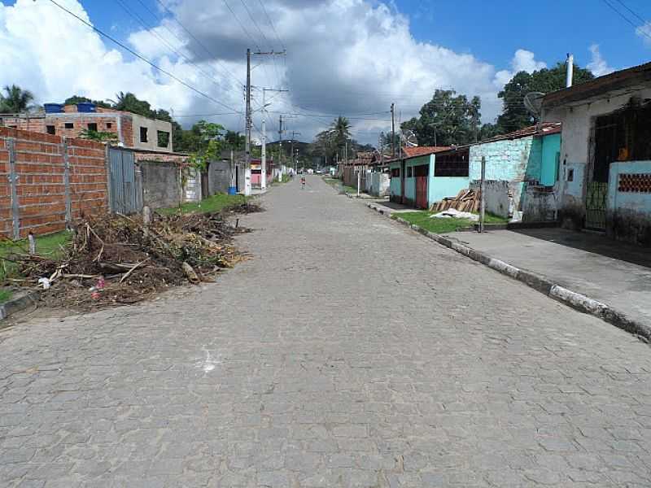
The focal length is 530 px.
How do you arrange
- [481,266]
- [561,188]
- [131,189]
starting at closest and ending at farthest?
[481,266] → [561,188] → [131,189]

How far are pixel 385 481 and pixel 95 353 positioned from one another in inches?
136

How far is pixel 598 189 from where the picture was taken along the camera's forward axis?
14320mm

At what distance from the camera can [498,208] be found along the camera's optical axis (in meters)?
20.6

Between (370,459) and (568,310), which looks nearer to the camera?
(370,459)

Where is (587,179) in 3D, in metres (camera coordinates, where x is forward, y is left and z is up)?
(14.71, -7.26, 1.79)

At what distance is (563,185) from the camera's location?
15.8 meters

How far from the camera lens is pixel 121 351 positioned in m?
5.29

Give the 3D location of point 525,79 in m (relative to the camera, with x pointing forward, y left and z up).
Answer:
(68.12, -25.58, 21.10)

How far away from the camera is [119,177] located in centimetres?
1823

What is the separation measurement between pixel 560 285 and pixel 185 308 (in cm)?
561

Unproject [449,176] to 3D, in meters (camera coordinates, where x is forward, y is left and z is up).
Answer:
(25.16, -5.87, 3.17)

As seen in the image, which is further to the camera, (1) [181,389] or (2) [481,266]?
(2) [481,266]

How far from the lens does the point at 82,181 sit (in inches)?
602

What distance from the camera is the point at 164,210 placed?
22.3 m

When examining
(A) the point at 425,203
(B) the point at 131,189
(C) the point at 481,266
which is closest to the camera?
(C) the point at 481,266

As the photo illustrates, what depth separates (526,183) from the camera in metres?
21.2

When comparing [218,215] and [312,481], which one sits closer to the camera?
[312,481]

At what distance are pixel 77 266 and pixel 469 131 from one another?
7580 centimetres

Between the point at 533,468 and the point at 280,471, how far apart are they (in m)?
1.51

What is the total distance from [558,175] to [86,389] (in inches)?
603

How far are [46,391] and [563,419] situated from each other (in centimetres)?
401

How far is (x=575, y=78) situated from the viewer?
199 ft
